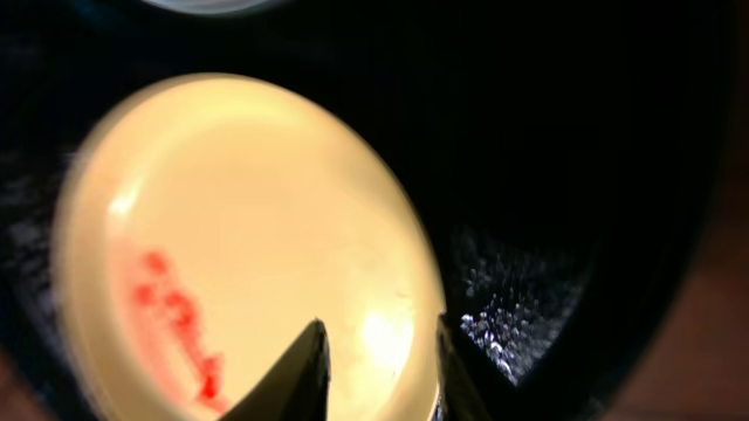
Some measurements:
> Looking at the image, is the yellow plate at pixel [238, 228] situated on the gripper's left or right?
left
> What forward advance puts the fingertips level with the yellow plate?
~7.8cm
